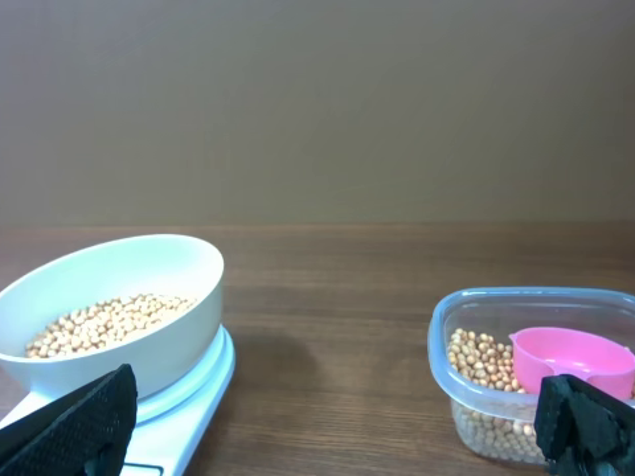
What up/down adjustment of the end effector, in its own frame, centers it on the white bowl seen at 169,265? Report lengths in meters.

down by 0.116 meters

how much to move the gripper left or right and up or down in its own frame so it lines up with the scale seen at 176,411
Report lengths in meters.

left by 0.120 meters, down by 0.168 meters

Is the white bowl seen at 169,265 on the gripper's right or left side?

left

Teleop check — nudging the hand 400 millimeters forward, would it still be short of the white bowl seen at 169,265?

no

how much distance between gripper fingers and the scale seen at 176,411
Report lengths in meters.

approx. 0.256 meters

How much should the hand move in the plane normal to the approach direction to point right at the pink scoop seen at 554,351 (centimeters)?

right by 15.1 centimeters, down by 13.0 centimeters

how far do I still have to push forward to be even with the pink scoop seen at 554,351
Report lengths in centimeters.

approx. 17.4 centimeters

